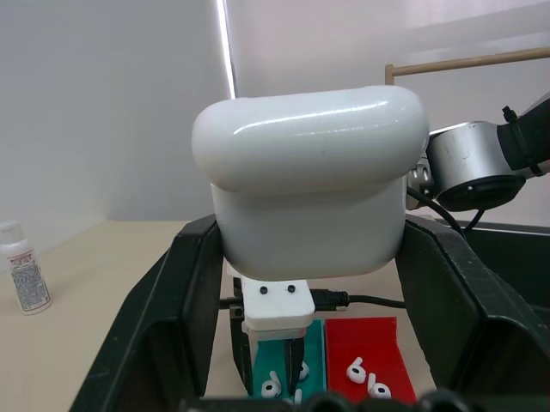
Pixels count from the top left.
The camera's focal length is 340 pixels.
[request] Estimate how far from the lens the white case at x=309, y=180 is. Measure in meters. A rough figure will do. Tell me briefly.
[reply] I'd say 0.07 metres.
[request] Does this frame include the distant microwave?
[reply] no
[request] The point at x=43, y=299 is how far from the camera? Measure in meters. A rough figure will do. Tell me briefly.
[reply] About 0.46 metres.
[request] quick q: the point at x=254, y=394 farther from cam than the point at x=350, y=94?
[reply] yes
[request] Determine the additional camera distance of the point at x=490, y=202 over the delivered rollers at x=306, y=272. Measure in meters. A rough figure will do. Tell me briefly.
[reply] I can't find the delivered rollers in this picture.
